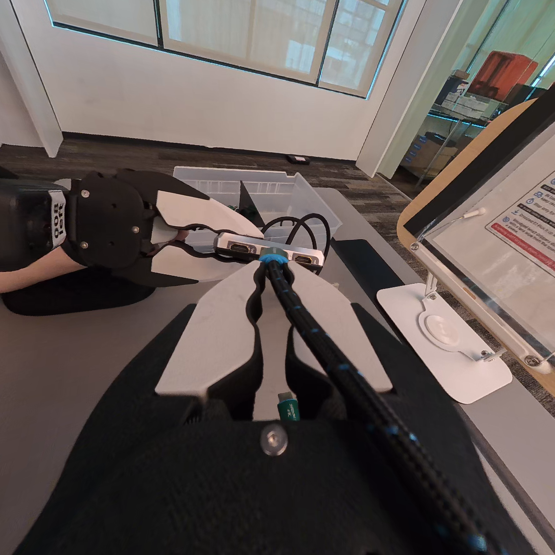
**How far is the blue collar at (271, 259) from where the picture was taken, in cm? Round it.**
14 cm

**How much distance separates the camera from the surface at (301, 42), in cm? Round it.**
228 cm

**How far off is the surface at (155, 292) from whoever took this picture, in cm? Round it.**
37 cm

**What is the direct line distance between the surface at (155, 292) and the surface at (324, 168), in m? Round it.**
3.14 m

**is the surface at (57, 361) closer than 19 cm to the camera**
nope

